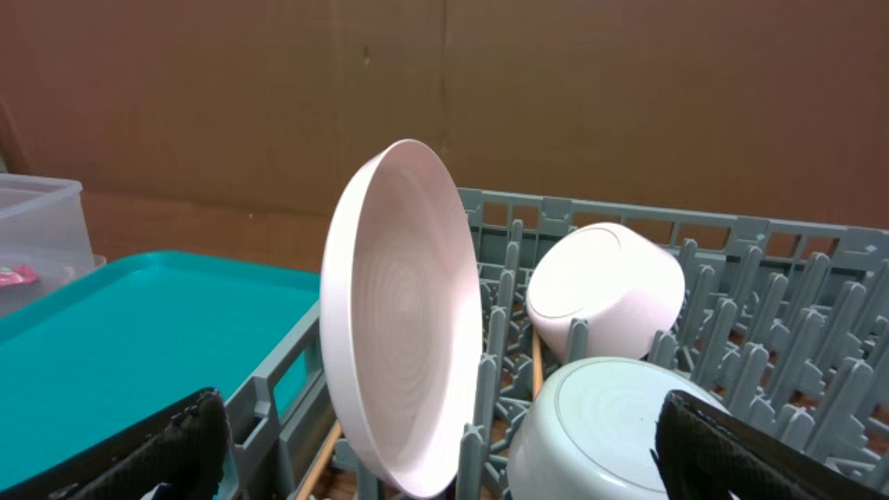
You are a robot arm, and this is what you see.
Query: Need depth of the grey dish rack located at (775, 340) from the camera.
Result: 38.4cm
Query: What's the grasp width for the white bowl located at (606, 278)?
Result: 10.4cm
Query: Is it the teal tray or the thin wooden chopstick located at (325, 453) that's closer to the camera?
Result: the thin wooden chopstick
